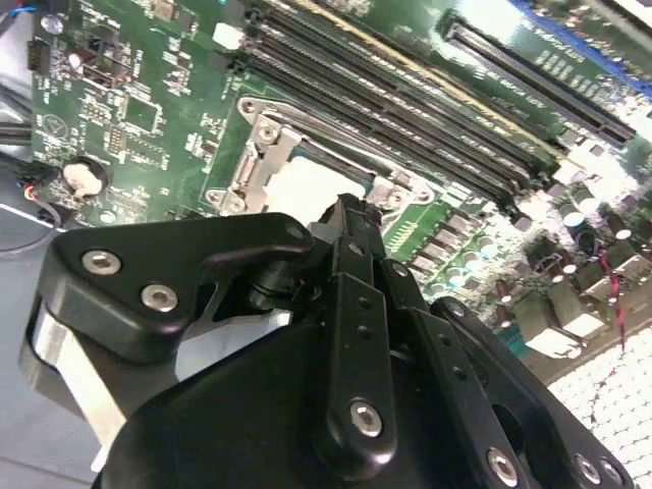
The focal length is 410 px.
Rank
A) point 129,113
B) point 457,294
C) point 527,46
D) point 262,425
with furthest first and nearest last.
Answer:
point 457,294
point 129,113
point 527,46
point 262,425

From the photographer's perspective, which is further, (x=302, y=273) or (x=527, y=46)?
(x=527, y=46)

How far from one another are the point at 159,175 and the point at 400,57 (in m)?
0.134

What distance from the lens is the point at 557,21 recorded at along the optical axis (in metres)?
0.145

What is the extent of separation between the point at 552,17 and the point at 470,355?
0.125 meters

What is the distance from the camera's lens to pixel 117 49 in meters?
0.173

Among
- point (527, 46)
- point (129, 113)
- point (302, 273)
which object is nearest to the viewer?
point (302, 273)

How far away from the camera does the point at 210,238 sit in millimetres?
91

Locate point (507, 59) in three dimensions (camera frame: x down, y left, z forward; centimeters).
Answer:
(-6.9, -6.9, 15.0)

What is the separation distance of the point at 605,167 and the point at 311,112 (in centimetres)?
13.6

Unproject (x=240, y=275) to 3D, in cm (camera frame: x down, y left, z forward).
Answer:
(0.9, 2.2, 10.7)

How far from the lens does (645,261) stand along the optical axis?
0.192m

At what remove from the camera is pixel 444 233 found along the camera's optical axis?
0.207m

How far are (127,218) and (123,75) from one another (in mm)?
85

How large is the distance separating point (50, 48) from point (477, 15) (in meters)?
0.180

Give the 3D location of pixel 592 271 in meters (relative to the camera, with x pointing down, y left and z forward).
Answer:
(0.015, -0.141, 0.210)

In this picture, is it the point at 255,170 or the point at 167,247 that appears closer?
the point at 167,247

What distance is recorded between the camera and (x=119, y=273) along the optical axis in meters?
0.070

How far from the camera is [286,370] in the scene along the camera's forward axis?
0.073m

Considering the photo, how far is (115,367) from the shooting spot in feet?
0.219

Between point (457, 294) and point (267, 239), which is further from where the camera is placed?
point (457, 294)

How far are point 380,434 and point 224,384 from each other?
0.084 ft

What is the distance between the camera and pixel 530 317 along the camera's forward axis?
0.739ft
